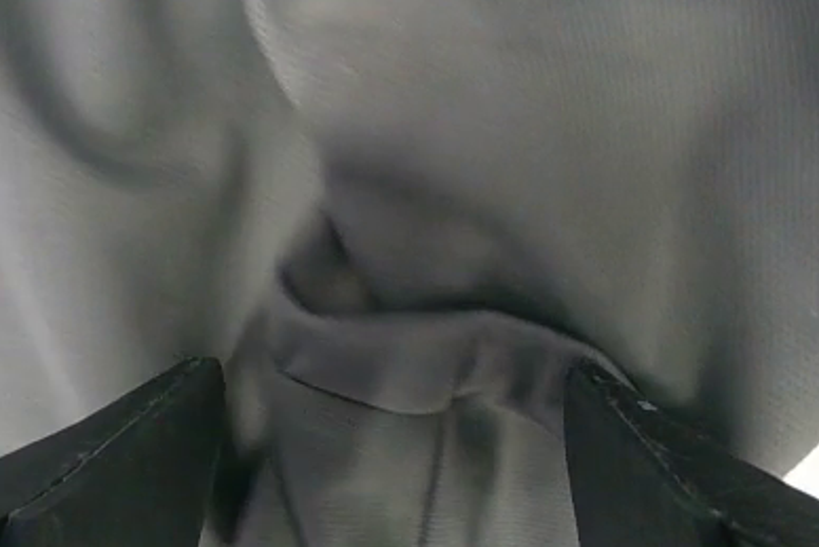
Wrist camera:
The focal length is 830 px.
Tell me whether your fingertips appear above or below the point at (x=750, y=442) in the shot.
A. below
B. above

B.

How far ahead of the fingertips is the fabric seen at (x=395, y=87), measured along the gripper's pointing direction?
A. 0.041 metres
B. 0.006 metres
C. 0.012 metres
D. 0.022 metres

D.

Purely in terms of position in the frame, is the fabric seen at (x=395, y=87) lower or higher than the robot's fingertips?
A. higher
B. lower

A.

